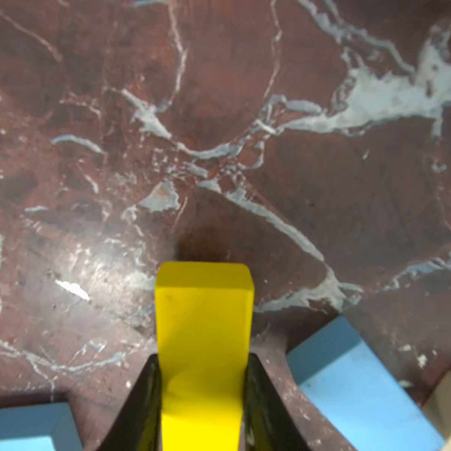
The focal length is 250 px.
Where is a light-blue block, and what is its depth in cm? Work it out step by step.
Position in the image: (343, 378)
Opposite edges: (334, 425), (393, 377)
Span in the image = sqrt((393 - 334)^2 + (425 - 377)^2) = 76 px
Actual span: about 2.8 cm
Distance = focal length * actual span / span in the image = 250 * 2.8 / 76 = 9.2 cm
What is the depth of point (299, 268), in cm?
9.7
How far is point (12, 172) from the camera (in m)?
0.088
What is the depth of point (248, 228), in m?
0.093
